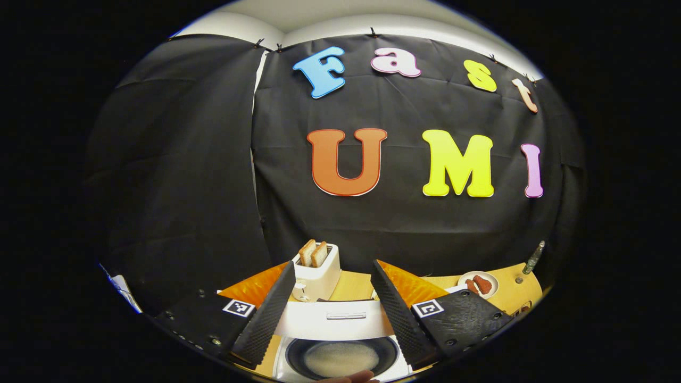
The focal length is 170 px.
### Okay, the point at (398,224) versus the toaster @ (316,271): which one's closer to the camera?
The toaster @ (316,271)

### How far away from the viewer does the point at (354,202) sit, in inches?
25 inches

### Which of the two, the point at (243,232) or the point at (277,230), is further from the camera?
The point at (277,230)

### What's the depth to the point at (250,230), in inches?
26 inches

### What is the depth value of the point at (478,226), in inches?
20 inches

